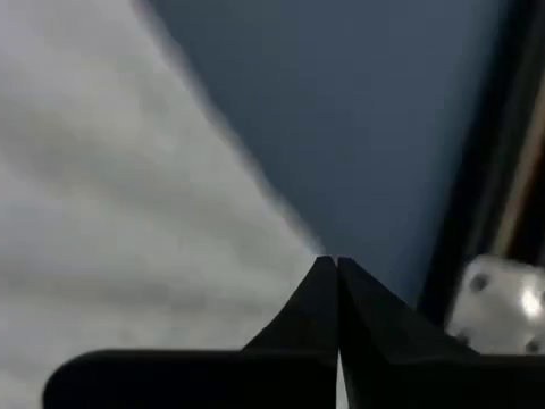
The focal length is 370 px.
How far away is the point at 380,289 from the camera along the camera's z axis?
78 mm

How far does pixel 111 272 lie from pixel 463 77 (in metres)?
0.190

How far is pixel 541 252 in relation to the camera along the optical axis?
0.648 ft

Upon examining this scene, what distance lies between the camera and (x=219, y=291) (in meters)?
0.163

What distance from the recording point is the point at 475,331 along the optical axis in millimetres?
179

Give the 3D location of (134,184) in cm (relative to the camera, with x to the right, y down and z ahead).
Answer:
(-5.4, -0.8, 14.8)

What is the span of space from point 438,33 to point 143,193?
0.159 m

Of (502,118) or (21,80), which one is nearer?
(21,80)

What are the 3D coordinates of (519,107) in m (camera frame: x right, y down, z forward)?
(0.133, -0.052, 0.187)

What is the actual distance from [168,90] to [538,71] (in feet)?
0.625

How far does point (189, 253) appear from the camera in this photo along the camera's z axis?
158 mm

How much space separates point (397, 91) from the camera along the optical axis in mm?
175

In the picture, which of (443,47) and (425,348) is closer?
(425,348)

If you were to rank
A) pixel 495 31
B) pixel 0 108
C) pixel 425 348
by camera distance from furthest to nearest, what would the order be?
pixel 495 31 → pixel 0 108 → pixel 425 348

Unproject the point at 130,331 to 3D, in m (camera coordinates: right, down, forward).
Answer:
(-0.057, 0.051, 0.152)

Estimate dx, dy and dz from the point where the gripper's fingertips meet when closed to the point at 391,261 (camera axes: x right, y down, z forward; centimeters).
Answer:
(4.2, 1.0, 7.6)

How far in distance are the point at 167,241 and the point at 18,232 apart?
52mm

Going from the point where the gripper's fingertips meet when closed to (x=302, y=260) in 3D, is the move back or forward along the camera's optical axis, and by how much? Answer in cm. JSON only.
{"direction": "forward", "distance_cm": 6.2}

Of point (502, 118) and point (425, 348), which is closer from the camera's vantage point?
point (425, 348)

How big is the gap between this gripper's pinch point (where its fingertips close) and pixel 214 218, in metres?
0.068

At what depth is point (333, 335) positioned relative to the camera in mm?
61

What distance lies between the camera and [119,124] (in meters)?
0.145

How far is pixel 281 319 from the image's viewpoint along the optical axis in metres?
0.067

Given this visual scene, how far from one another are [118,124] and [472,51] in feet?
0.570

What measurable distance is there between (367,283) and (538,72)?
0.185 m

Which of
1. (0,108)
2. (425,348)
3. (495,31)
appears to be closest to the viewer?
(425,348)

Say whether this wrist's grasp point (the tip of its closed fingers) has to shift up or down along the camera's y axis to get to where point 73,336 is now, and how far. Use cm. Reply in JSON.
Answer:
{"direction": "down", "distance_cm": 3.2}
